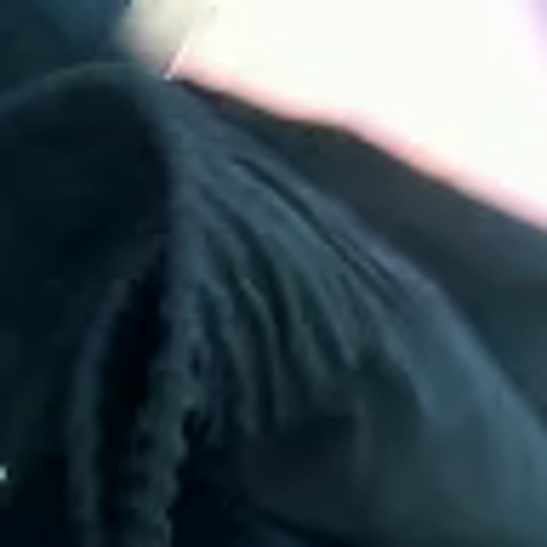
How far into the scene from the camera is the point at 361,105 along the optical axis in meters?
0.38

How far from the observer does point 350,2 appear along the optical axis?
0.38 meters

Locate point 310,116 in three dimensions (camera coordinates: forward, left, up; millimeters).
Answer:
(364, -10, 41)

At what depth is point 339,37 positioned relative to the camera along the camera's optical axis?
1.230 feet

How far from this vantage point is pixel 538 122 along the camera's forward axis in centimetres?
39.9

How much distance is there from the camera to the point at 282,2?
36.8 centimetres

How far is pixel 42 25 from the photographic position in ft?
1.09

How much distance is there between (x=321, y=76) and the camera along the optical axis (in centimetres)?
37.2

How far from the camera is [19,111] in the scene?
310 mm

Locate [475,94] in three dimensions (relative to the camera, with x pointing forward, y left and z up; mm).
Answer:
(391, -56, 50)

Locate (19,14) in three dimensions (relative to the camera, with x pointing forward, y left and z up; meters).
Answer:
(0.327, 0.061, 0.063)

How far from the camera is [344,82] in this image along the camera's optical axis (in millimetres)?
375
